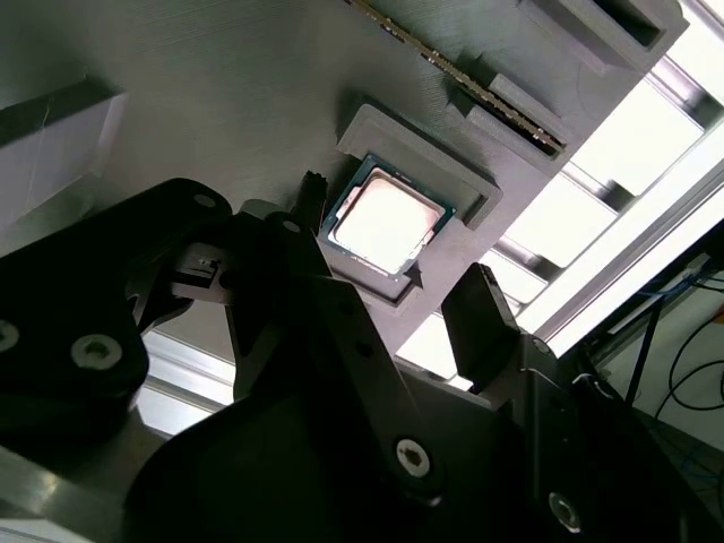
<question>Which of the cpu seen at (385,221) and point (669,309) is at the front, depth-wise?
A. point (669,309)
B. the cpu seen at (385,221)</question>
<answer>B.</answer>
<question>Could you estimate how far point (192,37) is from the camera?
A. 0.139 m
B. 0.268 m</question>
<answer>A.</answer>
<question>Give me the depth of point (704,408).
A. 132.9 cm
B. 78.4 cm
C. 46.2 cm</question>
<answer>A.</answer>
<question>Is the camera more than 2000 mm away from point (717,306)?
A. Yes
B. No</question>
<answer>B.</answer>
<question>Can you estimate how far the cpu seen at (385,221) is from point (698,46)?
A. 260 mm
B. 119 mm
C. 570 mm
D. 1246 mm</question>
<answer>B.</answer>
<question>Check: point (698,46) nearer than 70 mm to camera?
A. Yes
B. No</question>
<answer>B.</answer>
